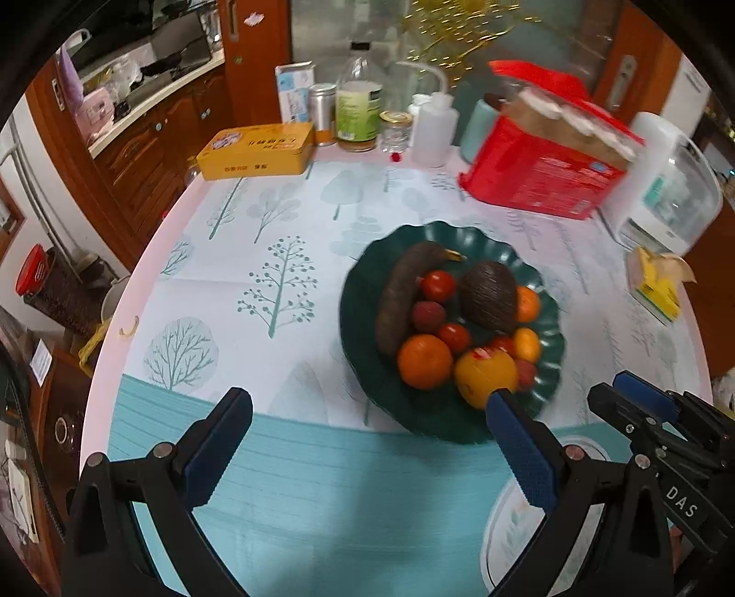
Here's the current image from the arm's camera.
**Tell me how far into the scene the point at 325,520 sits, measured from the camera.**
7.3 in.

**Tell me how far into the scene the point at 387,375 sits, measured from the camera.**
9.3 in.

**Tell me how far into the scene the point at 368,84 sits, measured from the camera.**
12.9 in.

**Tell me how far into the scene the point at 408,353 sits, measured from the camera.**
8.8 in.

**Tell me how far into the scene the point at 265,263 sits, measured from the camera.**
11.9 in.

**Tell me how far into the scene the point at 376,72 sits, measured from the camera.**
12.4 in.

